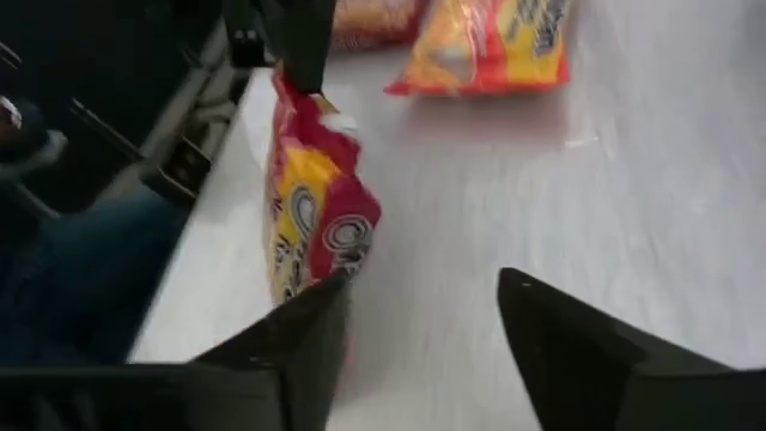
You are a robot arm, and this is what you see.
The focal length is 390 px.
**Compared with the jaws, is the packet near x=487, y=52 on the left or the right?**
Hmm, right.

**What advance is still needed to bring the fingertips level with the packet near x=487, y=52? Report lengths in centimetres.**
Something like 18.5 cm.

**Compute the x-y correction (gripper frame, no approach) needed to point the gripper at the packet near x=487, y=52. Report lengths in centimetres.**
It's 5.8 cm right and 6.9 cm up.

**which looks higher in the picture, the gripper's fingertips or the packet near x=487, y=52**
The packet near x=487, y=52 is higher in the picture.

